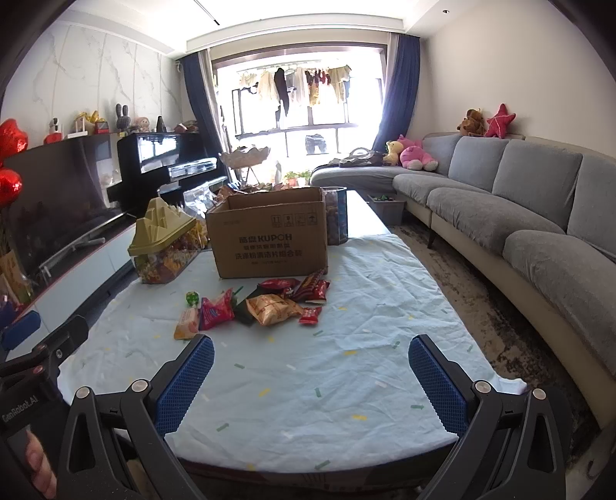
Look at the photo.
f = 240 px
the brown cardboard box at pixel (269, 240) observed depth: 44 centimeters
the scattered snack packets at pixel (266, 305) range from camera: 33 centimeters
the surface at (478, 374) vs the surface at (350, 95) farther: the surface at (350, 95)
